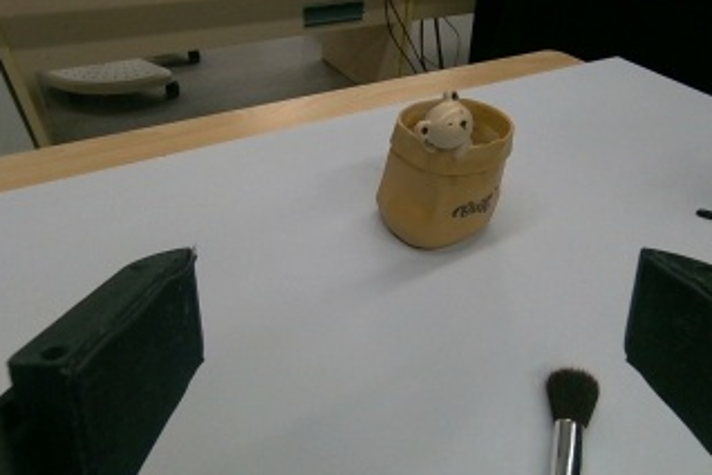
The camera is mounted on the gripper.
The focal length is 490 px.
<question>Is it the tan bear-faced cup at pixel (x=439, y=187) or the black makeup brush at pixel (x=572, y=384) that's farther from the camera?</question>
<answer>The tan bear-faced cup.</answer>
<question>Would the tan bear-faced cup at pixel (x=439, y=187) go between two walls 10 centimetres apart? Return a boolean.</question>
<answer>True</answer>
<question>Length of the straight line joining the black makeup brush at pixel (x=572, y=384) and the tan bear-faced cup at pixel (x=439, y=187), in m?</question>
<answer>Roughly 0.132 metres.</answer>
